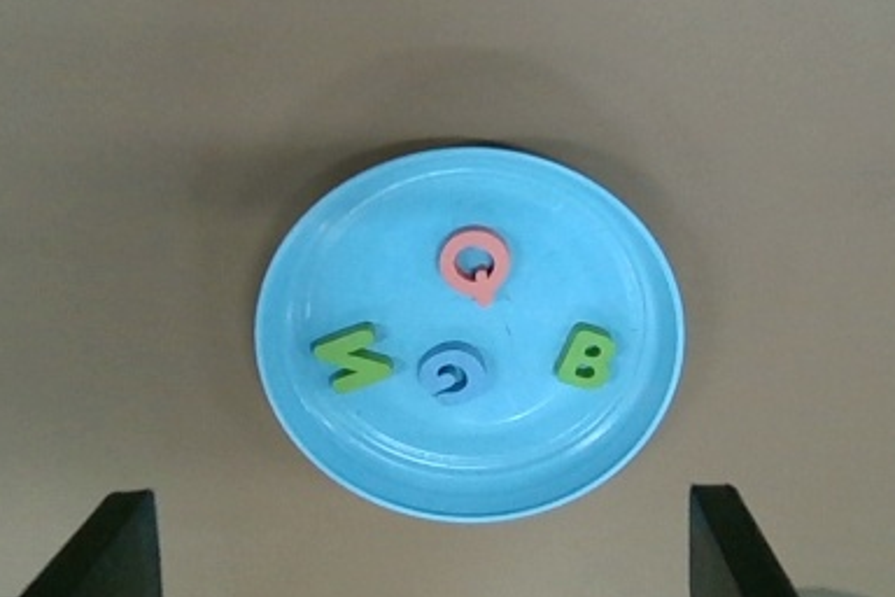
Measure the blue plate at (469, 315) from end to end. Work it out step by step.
Real span: about 19.7 cm
Endpoints: (257, 334), (684, 334)
Span in pixels = 684 - 257 = 427 px
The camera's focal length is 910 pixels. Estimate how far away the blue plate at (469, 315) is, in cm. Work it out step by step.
Distance from the camera = focal length * real span / span in pixels = 910 * 19.7 / 427 = 42.0 cm
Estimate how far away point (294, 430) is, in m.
0.431
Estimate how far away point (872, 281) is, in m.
0.432
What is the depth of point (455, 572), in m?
0.493
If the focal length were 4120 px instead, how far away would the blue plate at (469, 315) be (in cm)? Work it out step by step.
Distance from the camera = focal length * real span / span in pixels = 4120 * 19.7 / 427 = 190.1 cm
